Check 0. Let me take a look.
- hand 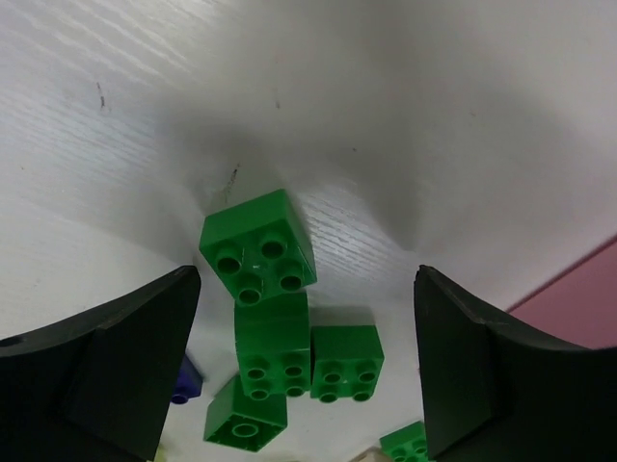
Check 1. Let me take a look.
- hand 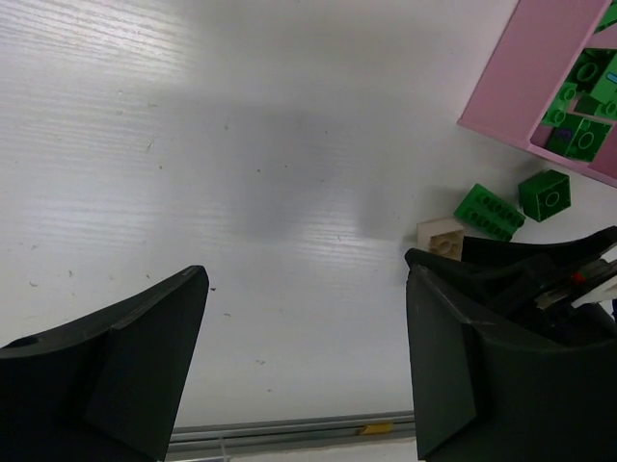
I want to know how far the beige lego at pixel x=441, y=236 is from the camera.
31.5 centimetres
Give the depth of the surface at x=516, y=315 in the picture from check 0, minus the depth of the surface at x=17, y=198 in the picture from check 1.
-5.7 centimetres
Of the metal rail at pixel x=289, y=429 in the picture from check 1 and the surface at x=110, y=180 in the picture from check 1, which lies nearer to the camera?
The surface at x=110, y=180 in the picture from check 1
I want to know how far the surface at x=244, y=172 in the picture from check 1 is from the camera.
26.4 centimetres
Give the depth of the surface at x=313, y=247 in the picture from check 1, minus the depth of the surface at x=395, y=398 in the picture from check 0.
8.1 centimetres
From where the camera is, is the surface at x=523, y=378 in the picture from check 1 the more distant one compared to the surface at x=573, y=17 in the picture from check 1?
No
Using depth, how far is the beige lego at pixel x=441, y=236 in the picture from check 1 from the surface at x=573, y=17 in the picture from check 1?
16.6 centimetres
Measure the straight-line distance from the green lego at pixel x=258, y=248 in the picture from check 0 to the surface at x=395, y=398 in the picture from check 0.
15.4 centimetres
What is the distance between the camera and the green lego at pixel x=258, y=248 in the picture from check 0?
12.2 centimetres
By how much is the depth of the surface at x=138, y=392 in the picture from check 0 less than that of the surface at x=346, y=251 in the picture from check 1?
20.7 centimetres
